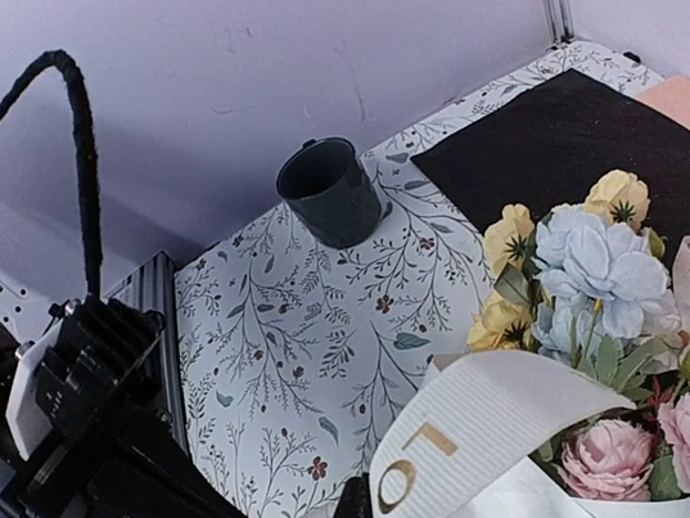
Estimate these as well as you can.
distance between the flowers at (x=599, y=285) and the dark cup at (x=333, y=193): 26.4cm.
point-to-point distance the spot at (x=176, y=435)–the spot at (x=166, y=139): 37.5cm.
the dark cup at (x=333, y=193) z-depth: 41.3cm.
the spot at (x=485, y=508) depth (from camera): 22.5cm.
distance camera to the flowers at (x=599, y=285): 20.9cm.
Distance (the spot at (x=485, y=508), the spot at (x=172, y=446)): 18.3cm.
